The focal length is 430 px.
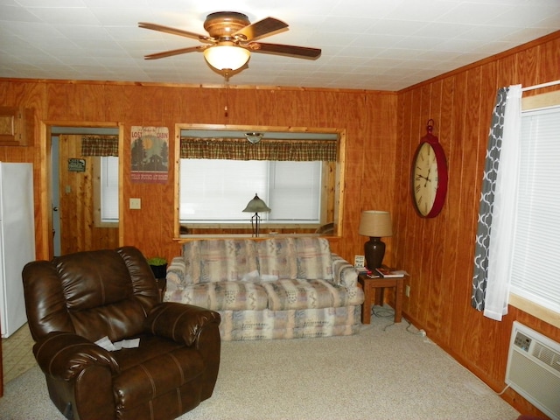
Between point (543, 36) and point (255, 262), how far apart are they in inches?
120

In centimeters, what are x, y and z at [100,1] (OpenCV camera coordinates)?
(-97, -113, 232)

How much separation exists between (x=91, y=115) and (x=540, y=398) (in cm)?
466

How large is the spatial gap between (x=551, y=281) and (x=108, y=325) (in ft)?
9.66

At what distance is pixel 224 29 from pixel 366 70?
1.88 metres

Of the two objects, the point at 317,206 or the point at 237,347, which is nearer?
the point at 237,347

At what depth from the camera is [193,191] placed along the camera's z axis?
7.05 m

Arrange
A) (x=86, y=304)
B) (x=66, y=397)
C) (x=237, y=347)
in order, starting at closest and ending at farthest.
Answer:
(x=66, y=397) → (x=86, y=304) → (x=237, y=347)

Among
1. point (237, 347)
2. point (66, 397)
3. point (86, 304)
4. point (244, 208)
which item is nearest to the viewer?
point (66, 397)

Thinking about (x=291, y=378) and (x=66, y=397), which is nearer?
(x=66, y=397)

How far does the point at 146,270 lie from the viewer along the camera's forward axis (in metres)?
3.36

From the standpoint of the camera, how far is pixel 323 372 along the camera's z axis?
11.1 ft

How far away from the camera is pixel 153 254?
482 centimetres

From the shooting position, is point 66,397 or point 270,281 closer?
point 66,397

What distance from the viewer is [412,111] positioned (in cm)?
460

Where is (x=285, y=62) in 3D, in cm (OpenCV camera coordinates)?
(5, -125, 364)

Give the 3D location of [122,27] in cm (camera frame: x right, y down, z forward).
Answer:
(-102, -118, 277)

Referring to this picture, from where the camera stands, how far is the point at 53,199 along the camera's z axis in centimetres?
673

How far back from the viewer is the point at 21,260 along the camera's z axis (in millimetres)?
4234

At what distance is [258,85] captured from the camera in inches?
186

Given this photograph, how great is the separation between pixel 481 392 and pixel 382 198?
2473 mm

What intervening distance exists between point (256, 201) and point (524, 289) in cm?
395

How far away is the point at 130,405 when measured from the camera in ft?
7.78
